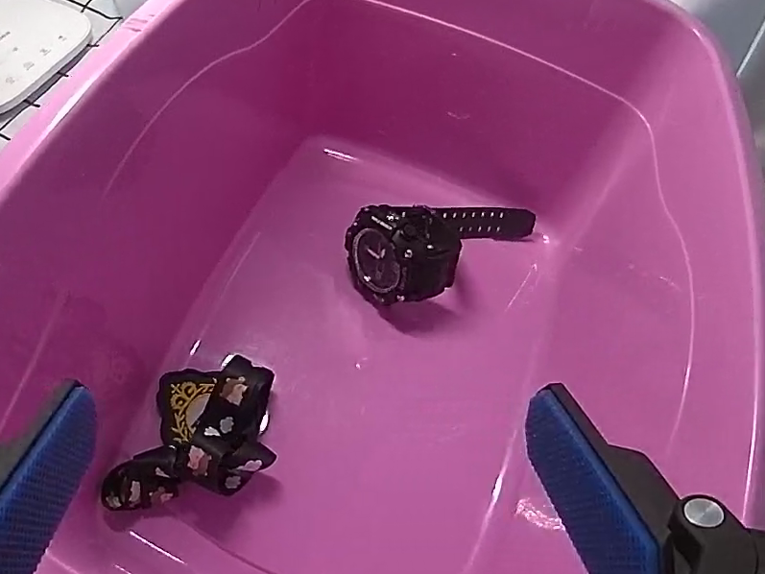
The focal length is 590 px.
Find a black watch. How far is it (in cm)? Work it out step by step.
Position in the image: (404, 253)
Edge pixels: (440, 207), (440, 294)
Size in the image = 294 - 207 = 87 px
Actual size ~ 4.8 cm
Depth = focal length * actual size / size in the image = 590 * 4.8 / 87 = 32.6 cm
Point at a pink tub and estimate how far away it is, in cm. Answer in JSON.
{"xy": [730, 121], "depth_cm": 20.7}
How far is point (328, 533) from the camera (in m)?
0.271
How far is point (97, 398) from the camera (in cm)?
24.4
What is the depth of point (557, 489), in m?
0.093
